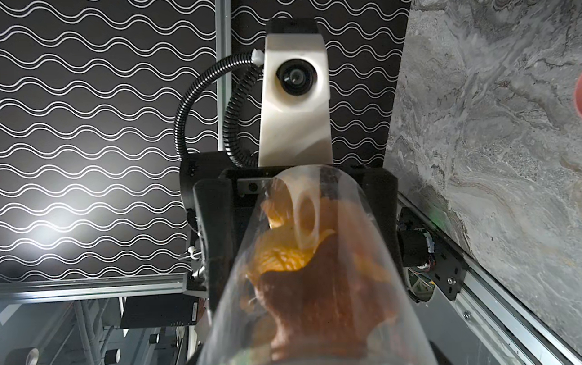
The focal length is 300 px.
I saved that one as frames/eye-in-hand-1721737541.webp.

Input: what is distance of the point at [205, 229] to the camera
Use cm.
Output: About 14.1 cm
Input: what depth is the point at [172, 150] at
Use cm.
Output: About 70.2 cm
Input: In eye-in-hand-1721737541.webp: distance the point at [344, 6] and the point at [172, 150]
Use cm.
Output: About 48.5 cm
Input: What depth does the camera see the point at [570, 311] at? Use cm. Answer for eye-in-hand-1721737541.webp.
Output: About 29.5 cm
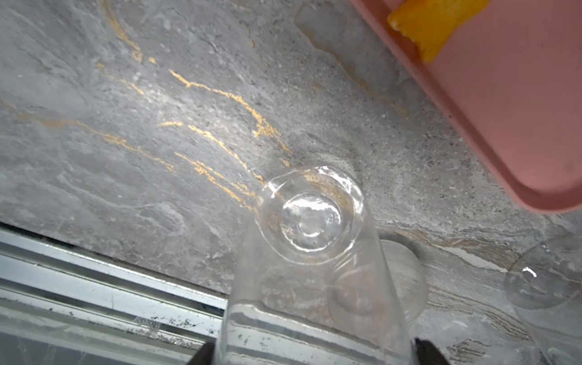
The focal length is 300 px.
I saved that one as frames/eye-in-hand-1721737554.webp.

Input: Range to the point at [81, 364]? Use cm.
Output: About 24.3 cm
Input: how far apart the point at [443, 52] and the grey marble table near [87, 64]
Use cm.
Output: About 16.4 cm
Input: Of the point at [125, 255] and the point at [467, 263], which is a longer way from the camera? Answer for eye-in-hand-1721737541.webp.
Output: The point at [125, 255]
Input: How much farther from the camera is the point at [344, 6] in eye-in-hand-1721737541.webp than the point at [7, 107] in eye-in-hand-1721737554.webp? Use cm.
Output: 51.0 cm
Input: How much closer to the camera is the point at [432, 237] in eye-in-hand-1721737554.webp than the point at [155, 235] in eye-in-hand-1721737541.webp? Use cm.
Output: 57.9 cm
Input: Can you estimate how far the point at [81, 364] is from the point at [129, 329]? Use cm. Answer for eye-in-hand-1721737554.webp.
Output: About 5.5 cm
